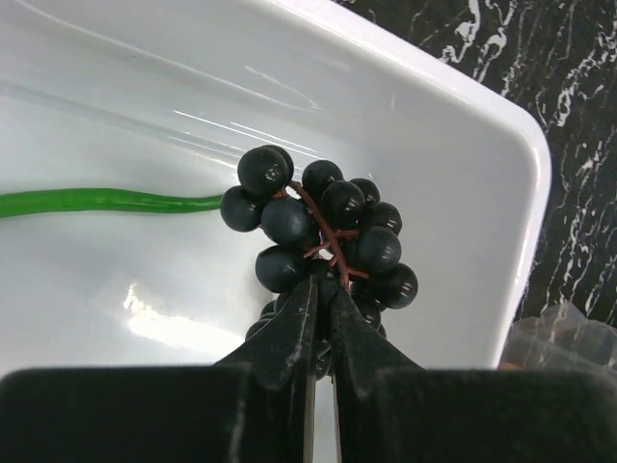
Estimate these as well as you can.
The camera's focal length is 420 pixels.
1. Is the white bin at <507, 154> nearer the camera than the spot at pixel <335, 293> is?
no
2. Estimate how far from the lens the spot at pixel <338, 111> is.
Approximately 28.0 centimeters.
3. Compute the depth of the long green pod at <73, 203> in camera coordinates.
About 26.7 centimeters from the camera.
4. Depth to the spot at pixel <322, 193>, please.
Somewhere near 16.0 centimeters.
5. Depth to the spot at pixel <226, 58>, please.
Its depth is about 24.9 centimeters.
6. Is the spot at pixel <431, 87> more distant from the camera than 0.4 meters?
no
